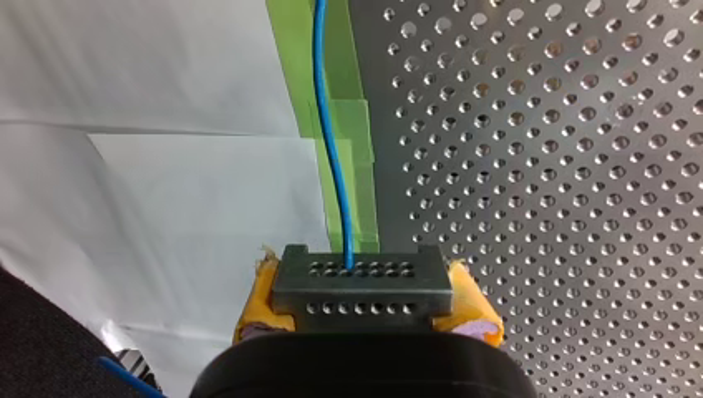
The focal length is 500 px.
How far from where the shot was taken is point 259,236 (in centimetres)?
42.3

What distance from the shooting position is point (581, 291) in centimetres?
37.0

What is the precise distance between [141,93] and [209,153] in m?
0.064

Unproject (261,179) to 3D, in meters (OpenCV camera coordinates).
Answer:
(-0.071, -0.026, 0.385)

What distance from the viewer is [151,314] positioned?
546mm

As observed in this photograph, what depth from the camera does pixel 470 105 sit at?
31.4 centimetres

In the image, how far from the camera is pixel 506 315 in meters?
0.399

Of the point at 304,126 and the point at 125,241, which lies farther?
the point at 125,241

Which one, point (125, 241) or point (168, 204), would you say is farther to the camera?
point (125, 241)

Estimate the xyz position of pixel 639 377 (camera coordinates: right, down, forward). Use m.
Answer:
(0.229, 0.132, 0.403)

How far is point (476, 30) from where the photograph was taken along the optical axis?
0.942ft

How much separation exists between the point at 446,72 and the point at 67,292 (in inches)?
18.68

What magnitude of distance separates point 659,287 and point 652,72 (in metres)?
0.159

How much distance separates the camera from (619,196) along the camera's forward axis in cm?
32.4

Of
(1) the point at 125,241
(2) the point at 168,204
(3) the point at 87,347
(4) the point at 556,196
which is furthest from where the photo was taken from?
(3) the point at 87,347

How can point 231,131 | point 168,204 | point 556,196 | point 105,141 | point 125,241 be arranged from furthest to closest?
point 125,241
point 168,204
point 105,141
point 231,131
point 556,196

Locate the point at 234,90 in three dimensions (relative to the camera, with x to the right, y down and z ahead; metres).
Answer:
(-0.082, -0.085, 0.345)

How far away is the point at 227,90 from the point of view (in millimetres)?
347

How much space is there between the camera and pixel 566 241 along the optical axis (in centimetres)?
34.9

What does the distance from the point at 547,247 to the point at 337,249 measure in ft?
0.521

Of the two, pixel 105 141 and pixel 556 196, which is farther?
pixel 105 141

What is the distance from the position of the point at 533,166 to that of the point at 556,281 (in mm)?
100
